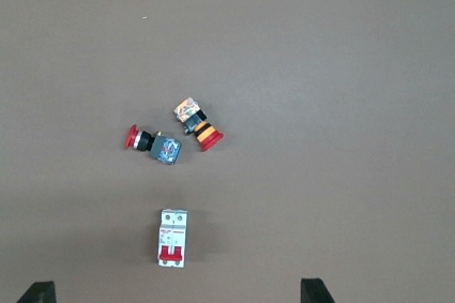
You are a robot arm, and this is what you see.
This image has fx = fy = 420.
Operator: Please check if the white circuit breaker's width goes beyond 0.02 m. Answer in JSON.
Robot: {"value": true}
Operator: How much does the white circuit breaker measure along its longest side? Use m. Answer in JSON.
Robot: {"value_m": 0.08}
